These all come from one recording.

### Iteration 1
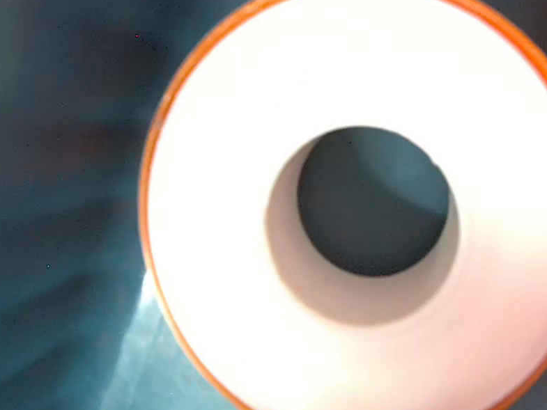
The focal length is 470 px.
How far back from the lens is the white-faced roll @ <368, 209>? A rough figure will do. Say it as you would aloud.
four inches


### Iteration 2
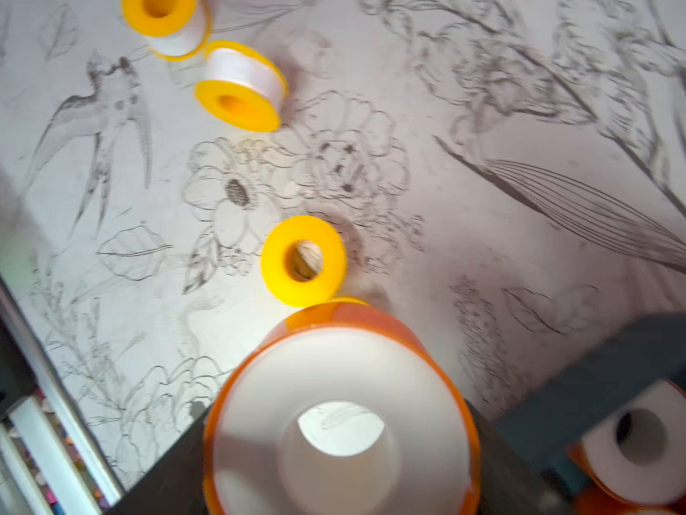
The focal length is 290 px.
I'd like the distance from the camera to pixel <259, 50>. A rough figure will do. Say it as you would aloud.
nine inches

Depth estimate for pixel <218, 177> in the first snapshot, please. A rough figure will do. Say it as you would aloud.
three inches

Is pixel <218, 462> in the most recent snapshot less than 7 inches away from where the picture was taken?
yes

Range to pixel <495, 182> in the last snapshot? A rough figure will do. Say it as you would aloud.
nine inches

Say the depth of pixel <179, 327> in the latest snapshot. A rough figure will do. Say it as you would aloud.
nine inches

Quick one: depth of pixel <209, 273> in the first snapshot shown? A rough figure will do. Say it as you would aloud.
three inches

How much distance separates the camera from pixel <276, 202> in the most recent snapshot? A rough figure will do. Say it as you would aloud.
nine inches

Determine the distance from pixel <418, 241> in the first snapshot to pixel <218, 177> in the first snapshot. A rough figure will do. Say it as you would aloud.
two inches

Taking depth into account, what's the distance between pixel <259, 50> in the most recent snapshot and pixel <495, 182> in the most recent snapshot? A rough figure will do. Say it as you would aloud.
eight inches

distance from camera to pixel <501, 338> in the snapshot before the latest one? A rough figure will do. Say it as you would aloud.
three inches

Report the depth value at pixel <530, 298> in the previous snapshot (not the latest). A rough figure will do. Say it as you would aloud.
three inches

